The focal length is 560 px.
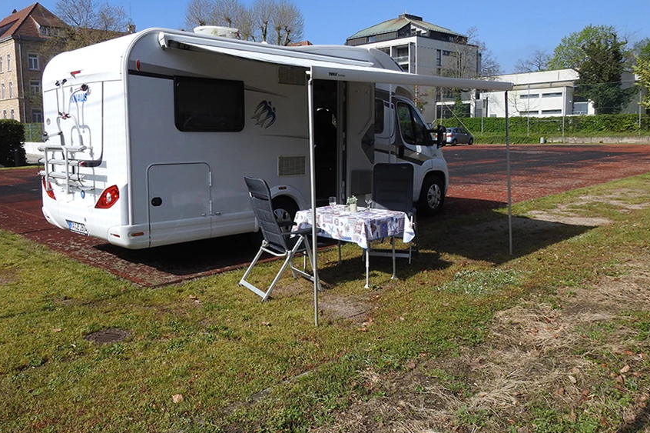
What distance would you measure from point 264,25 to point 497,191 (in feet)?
80.0

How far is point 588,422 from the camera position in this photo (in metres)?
3.32

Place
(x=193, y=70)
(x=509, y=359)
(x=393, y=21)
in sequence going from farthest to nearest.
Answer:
(x=393, y=21)
(x=193, y=70)
(x=509, y=359)

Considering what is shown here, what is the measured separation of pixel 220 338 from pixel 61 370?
1.19m

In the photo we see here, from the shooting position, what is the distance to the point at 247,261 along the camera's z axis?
7043 mm

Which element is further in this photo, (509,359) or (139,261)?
(139,261)

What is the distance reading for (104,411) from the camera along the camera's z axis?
3290mm

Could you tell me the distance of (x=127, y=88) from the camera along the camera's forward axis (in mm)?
5699

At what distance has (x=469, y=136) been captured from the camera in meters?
39.2

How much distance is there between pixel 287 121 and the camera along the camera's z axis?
7.35 metres

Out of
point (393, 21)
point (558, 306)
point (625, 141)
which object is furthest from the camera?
point (393, 21)

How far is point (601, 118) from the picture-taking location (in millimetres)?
39162

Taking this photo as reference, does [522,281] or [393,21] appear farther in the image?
[393,21]

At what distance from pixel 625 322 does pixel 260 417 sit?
10.8 ft

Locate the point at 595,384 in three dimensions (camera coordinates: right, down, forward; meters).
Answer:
(1.75, 1.08, 3.78)

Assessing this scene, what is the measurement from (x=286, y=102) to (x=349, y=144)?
1.31 meters

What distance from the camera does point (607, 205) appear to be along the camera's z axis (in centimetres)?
1145

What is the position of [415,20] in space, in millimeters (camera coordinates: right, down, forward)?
(11610, -25297, 72104)

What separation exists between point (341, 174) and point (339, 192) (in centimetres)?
26

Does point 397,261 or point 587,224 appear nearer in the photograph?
point 397,261

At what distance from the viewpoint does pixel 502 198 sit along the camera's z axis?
1291 centimetres

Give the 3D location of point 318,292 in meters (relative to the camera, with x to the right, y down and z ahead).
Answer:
(-0.07, 0.76, 5.64)

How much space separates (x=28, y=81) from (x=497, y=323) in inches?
2132
